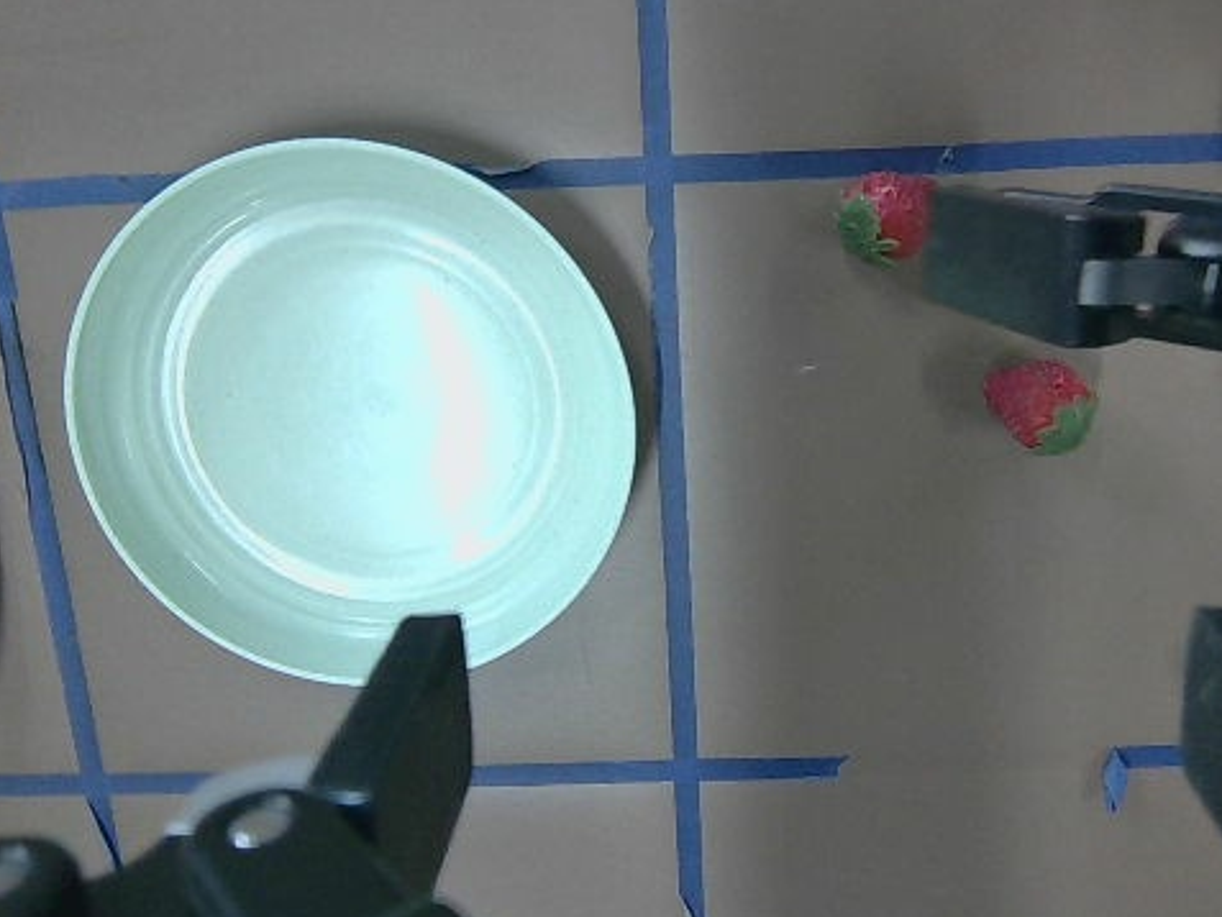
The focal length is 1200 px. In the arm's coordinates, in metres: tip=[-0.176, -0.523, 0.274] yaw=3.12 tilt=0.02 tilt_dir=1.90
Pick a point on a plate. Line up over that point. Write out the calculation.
Plate: at (349, 393)
Going straight down, the gripper lands at: (782, 290)
Error right in the picture ≈ -0.155 m
Error up in the picture ≈ -0.034 m
Picture right, in the arm's axes = (cos(yaw), sin(yaw)) = (cos(3.12), sin(3.12)) = (-1.000, 0.022)
Picture up, in the arm's axes = (-sin(yaw), cos(yaw)) = (-0.022, -1.000)
Move = error right × picture right + error up × picture up = -0.155 × (-1.000, 0.022) + (-0.034) × (-0.022, -1.000) = (0.156, 0.031) m
Goal = tip + move = (-0.176, -0.523) + (0.156, 0.031) = (-0.020, -0.492) m
Distance to move = √(0.156² + 0.031²) = 0.159 m
Lined up before moving (within 0.02 m)? 0.159 ≥ 0.02, so no
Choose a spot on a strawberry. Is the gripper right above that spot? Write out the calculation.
Strawberry: at (1043, 400)
Going straight down, the gripper lands at: (782, 290)
Error right in the picture ≈ 0.088 m
Error up in the picture ≈ -0.035 m
Picture right, in the arm's axes = (cos(yaw), sin(yaw)) = (cos(3.12), sin(3.12)) = (-1.000, 0.022)
Picture up, in the arm's axes = (-sin(yaw), cos(yaw)) = (-0.022, -1.000)
Move = error right × picture right + error up × picture up = 0.088 × (-1.000, 0.022) + (-0.035) × (-0.022, -1.000) = (-0.087, 0.037) m
Goal = tip + move = (-0.176, -0.523) + (-0.087, 0.037) = (-0.263, -0.486) m
Distance to move = √((-0.087)² + 0.037²) = 0.095 m
Lined up (within 0.02 m)? 0.095 ≥ 0.02, so no
